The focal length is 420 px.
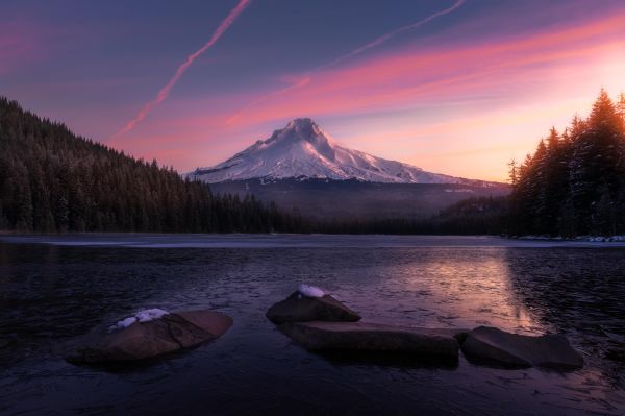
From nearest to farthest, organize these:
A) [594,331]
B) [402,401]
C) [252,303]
[402,401], [594,331], [252,303]

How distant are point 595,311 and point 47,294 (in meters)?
24.9

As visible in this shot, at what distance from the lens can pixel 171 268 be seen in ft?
108

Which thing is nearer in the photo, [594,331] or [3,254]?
[594,331]

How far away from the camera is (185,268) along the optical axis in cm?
3325

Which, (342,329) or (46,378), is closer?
(46,378)

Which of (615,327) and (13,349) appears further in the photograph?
(615,327)

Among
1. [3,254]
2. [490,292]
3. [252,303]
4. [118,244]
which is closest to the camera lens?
[252,303]

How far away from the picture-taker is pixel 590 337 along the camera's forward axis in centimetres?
1370

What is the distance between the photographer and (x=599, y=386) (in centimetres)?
953

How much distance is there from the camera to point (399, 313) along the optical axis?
55.4 feet

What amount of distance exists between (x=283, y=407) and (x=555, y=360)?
7442 millimetres

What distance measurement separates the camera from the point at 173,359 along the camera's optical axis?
11422 millimetres

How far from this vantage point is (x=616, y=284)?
2528 cm

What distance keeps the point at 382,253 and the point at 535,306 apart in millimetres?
33908

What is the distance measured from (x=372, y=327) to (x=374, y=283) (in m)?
13.4

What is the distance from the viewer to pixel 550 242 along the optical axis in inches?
3120

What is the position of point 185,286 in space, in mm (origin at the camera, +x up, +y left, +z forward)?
(-4416, 7154, 23797)

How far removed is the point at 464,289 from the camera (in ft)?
77.3

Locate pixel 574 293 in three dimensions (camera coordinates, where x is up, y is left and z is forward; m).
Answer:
(-4.50, -13.80, 22.17)

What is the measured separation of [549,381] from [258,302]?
12305 mm

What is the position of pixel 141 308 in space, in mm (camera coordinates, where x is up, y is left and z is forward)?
(-4146, 7104, 17453)

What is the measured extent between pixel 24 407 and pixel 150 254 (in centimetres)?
4087
